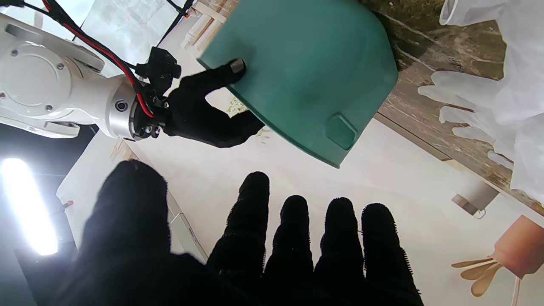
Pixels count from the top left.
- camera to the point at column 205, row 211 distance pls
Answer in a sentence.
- The point at column 205, row 211 sits 76.1 cm from the camera.
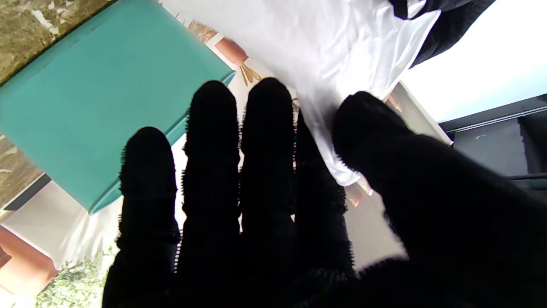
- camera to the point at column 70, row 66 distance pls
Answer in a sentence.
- The point at column 70, row 66 sits 23.6 cm from the camera.
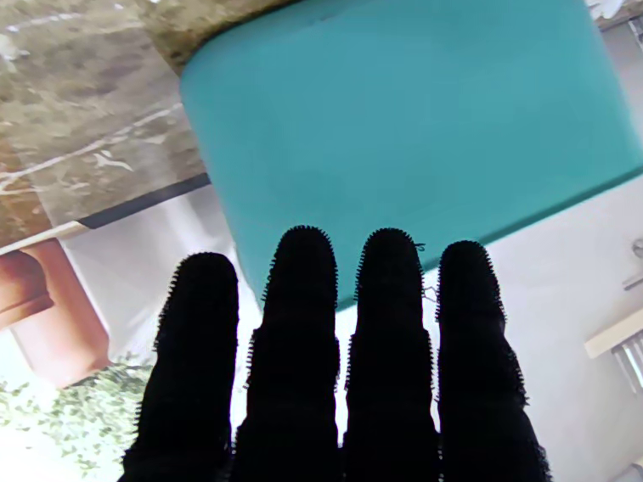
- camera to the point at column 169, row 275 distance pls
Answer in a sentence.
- The point at column 169, row 275 sits 58.8 cm from the camera.
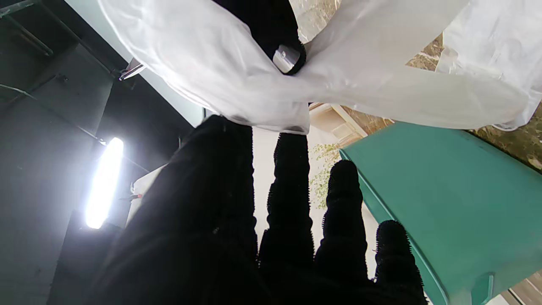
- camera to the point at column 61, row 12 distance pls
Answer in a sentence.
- The point at column 61, row 12 sits 285.0 cm from the camera.
